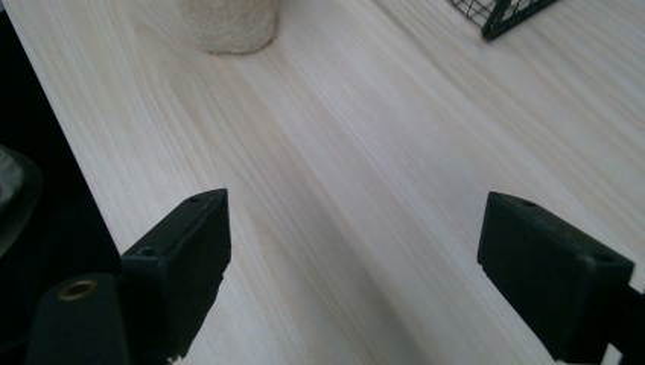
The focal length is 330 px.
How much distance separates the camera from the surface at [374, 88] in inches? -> 8
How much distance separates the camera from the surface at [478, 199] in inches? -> 7
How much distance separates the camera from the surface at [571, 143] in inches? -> 7
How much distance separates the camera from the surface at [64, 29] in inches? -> 9
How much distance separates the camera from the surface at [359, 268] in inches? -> 6
